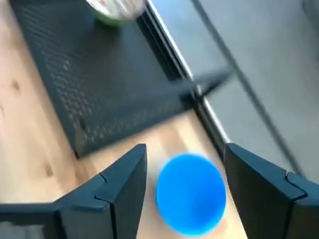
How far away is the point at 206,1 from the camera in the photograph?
1.957m

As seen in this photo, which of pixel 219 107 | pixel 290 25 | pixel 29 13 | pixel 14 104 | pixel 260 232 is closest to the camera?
pixel 260 232

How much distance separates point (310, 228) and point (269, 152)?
169.8 centimetres

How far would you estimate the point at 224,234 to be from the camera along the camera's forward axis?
39.2cm

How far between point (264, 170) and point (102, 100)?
35.7cm

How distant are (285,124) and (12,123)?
1825 mm

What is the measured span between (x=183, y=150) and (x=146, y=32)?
0.852ft

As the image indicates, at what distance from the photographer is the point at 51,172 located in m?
0.341

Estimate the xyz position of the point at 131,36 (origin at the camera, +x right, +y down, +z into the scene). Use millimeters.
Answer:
(-57, -170, 471)

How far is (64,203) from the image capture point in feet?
0.181

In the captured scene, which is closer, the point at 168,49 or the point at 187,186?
the point at 187,186

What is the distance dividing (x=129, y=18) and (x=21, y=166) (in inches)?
11.99

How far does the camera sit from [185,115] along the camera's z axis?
0.451m

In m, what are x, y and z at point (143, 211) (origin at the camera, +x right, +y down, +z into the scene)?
(-0.025, 0.144, 0.364)

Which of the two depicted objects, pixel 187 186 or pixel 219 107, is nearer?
pixel 187 186

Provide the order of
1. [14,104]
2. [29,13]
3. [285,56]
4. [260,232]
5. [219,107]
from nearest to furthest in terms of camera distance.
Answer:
[260,232], [14,104], [29,13], [219,107], [285,56]

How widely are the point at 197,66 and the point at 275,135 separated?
2.502 ft

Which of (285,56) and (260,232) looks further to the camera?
(285,56)

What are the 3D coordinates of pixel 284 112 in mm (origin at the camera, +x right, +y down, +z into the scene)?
(992, -54, 1775)

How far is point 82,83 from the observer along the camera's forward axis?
401 mm

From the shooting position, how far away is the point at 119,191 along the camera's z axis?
64mm

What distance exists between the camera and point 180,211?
0.380 metres

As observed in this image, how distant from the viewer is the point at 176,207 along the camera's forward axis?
0.380 meters
